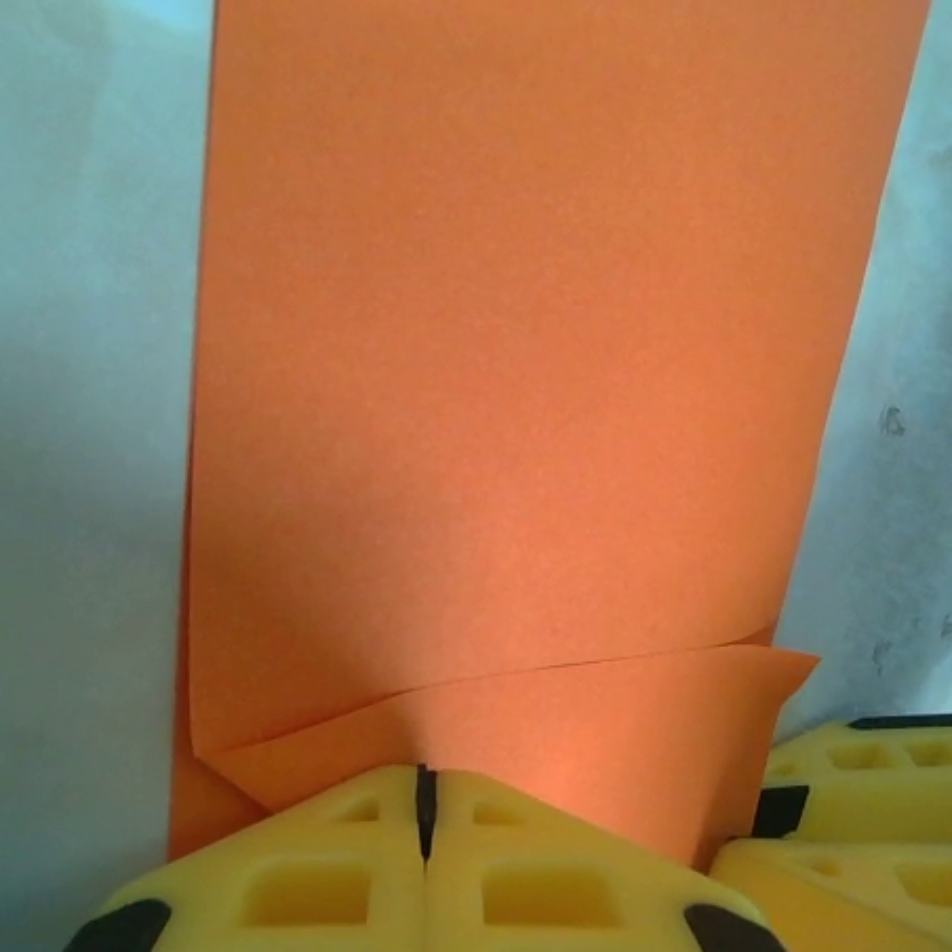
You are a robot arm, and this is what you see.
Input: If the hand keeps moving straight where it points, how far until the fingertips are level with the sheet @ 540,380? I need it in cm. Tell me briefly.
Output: 2.0 cm in the pointing direction.
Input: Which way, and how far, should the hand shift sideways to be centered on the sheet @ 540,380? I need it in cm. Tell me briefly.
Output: 1.2 cm to the right, more or less.
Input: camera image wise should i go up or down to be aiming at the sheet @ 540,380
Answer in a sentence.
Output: Go up to aim at the sheet @ 540,380.
